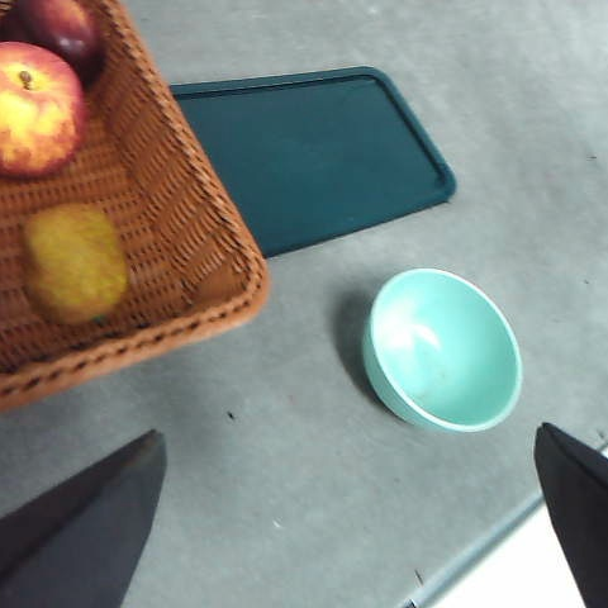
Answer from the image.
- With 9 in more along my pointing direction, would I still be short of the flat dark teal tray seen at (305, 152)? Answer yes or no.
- yes
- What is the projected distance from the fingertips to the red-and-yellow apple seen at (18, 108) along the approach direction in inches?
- ~9.1 in
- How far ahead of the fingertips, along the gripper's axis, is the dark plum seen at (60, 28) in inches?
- ~11.5 in
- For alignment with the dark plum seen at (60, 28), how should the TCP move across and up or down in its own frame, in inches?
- 7.2 in left, then 4.2 in up
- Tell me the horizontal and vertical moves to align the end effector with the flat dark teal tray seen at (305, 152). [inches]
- 1.6 in left, then 0.8 in up
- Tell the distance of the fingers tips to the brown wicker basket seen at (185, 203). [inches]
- ~11.5 in
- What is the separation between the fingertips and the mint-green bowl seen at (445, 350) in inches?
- ~13.4 in
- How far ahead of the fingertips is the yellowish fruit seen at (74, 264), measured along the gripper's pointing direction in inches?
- ~7.7 in
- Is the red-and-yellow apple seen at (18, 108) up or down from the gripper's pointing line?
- up
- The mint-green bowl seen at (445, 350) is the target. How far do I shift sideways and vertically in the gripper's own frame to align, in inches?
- 2.8 in right, then 4.8 in down
